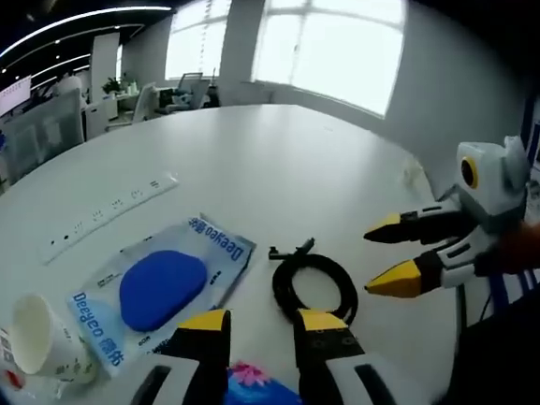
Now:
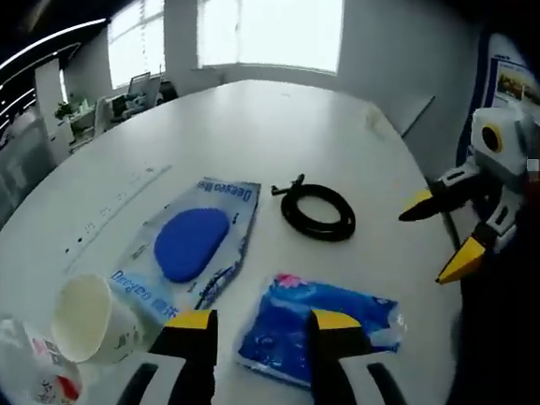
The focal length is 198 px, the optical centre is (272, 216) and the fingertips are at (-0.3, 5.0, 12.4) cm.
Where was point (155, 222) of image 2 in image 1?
[131, 253]
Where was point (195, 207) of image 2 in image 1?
[176, 249]
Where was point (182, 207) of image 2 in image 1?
[164, 245]
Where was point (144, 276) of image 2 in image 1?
[105, 308]
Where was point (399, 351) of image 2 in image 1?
out of view
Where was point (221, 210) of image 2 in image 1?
[203, 263]
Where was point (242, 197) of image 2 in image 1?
[231, 254]
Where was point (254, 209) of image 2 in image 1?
[240, 271]
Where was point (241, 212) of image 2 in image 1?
[224, 272]
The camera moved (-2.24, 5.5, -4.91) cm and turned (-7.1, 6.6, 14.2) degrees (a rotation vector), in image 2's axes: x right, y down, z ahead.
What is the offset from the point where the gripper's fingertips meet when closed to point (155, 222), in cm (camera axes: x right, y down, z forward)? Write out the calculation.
Match in image 1: (131, 253)
Lens distortion: too large to triangulate
Depth ~ 22.8 cm
Right of the camera ~ -15.3 cm
Down from the camera ~ 0.8 cm
From the fingertips = (right, down, depth) - fingertips = (-15.3, 0.8, 22.8) - (-0.3, 5.0, 12.4) = (-15.0, -4.2, 10.4) cm
Between the fingers? no
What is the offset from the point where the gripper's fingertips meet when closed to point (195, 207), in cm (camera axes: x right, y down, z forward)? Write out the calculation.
Match in image 1: (176, 249)
Lens distortion: too large to triangulate
Depth ~ 25.4 cm
Right of the camera ~ -10.5 cm
Down from the camera ~ -1.2 cm
From the fingertips = (right, down, depth) - fingertips = (-10.5, -1.2, 25.4) - (-0.3, 5.0, 12.4) = (-10.2, -6.2, 13.0) cm
Between the fingers? no
